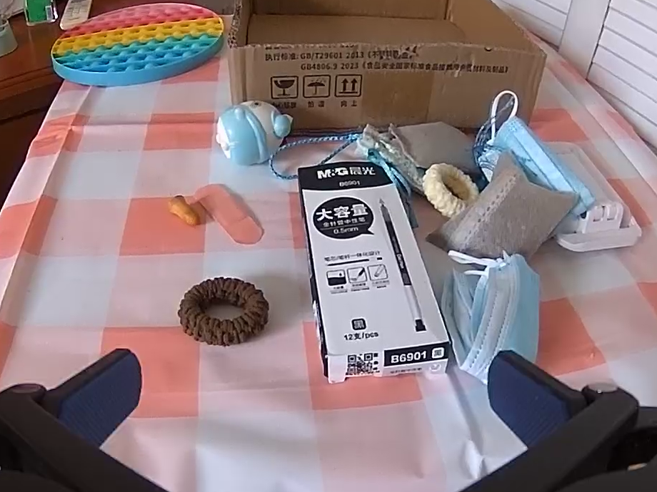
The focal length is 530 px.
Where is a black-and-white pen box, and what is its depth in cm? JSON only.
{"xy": [376, 271], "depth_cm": 29.0}
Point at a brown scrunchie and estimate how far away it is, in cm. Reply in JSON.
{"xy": [223, 311], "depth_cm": 29.2}
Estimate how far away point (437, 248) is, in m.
0.337
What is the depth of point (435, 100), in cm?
41.1
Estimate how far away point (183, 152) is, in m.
0.403
